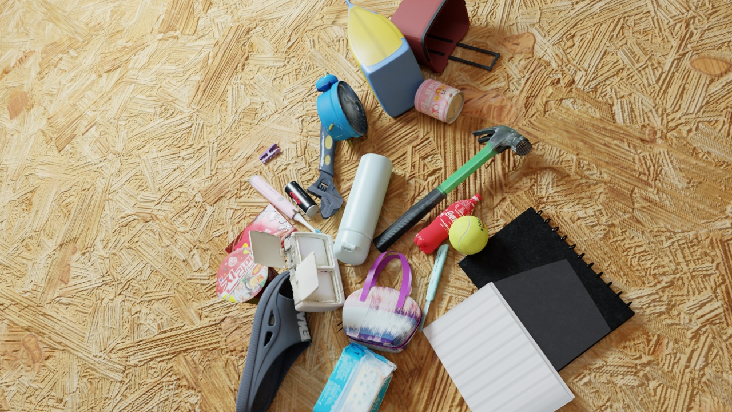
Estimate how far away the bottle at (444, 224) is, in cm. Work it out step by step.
Edges: (420, 250), (477, 193)
Real size parallel to the image plane ≈ 14.3 cm
Size in pixels = √((477 - 420)² + (250 - 193)²) = 81 px
Focal length ≈ 520 px
Depth = focal length · real size / size in pixels = 520 · 14.3 / 81 = 91.8 cm
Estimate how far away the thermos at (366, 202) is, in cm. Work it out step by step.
Edges: (379, 154), (346, 264)
Real size parallel to the image plane ≈ 21.3 cm
Size in pixels = √((379 - 346)² + (264 - 154)²) = 115 px
Depth = focal length · real size / size in pixels = 520 · 21.3 / 115 = 96.3 cm
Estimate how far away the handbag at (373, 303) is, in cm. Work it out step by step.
Edges: (386, 251), (386, 352)
Real size parallel to the image plane ≈ 17.4 cm
Size in pixels = 352 - 251 = 101 px
Depth = focal length · real size / size in pixels = 520 · 17.4 / 101 = 89.6 cm
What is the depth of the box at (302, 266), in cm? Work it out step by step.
Edges: (254, 260), (338, 261)
Real size parallel to the image plane ≈ 14.4 cm
Size in pixels = √((338 - 254)² + (261 - 260)²) = 84 px
Depth = focal length · real size / size in pixels = 520 · 14.4 / 84 = 89.1 cm
